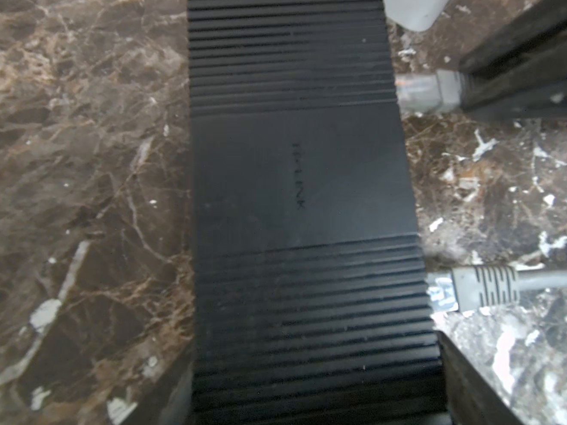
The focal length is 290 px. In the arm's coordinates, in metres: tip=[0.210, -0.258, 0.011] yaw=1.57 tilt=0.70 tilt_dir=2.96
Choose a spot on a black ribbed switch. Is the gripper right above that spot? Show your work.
Black ribbed switch: pixel (298, 177)
Going straight down, the gripper lands at: (316, 352)
Error right in the picture ≈ -0.008 m
Error up in the picture ≈ 0.049 m
Picture right, in the arm's axes = (cos(yaw), sin(yaw)) = (cos(1.57), sin(1.57)) = (0.001, 1.000)
Picture up, in the arm's axes = (-sin(yaw), cos(yaw)) = (-1.000, 0.001)
Move = error right * picture right + error up * picture up = -0.008 * (0.001, 1.000) + 0.049 * (-1.000, 0.001) = (-0.049, -0.008) m
Target = tip + move = (0.210, -0.258) + (-0.049, -0.008) = (0.161, -0.266) m
Distance to move = sqrt((-0.049)^2 + (-0.008)^2) = 0.050 m
Lined up (within 0.02 m)? 0.050 >= 0.02, so no
